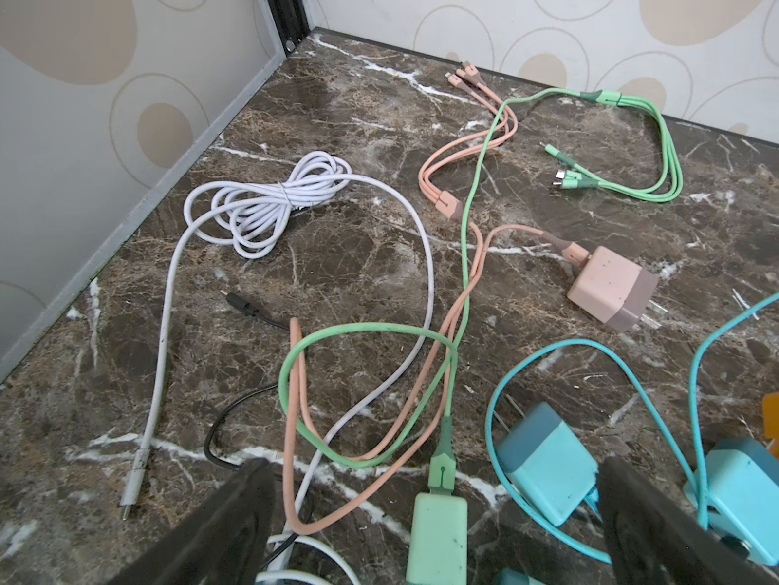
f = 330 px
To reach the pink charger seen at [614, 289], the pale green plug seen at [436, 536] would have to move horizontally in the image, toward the right.
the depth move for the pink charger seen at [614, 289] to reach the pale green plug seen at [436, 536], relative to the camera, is closer
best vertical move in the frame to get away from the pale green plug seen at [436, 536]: up
